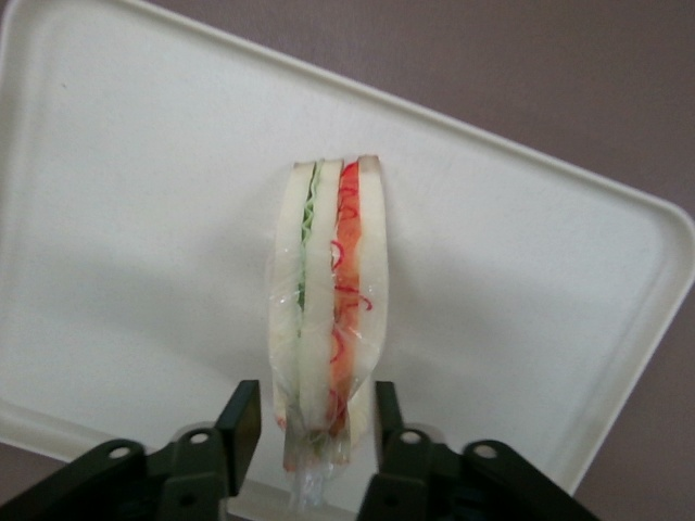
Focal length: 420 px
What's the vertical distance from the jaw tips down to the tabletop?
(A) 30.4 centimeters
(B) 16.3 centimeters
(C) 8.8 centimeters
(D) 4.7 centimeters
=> C
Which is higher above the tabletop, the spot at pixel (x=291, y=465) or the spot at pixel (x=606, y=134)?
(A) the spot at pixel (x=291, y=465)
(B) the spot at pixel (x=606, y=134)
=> A
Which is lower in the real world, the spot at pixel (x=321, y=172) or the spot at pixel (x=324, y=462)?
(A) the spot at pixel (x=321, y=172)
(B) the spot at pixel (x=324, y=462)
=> A
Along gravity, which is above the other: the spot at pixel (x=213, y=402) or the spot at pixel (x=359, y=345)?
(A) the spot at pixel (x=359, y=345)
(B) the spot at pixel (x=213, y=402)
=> A
